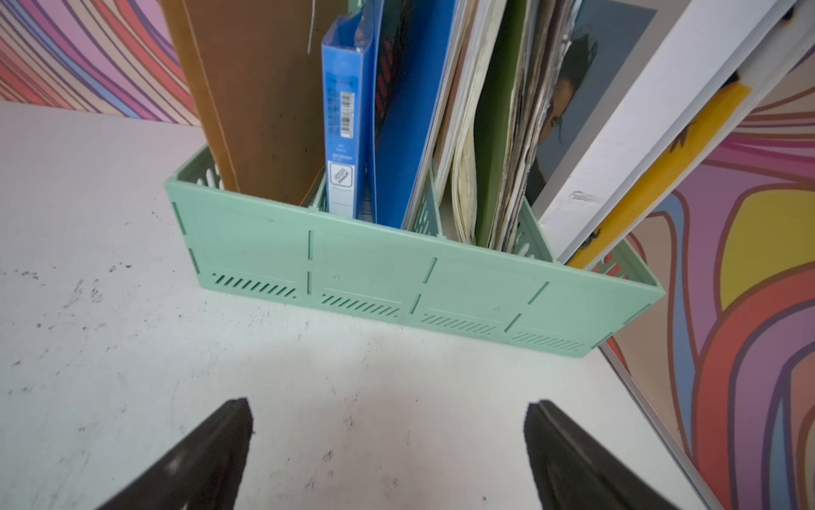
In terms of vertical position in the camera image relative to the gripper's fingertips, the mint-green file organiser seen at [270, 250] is further up.
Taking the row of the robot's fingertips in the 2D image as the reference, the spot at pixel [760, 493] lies below it.
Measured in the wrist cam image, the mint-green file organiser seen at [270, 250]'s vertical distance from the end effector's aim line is 6 millimetres up.
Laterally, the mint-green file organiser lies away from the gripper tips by 85 millimetres to the left.
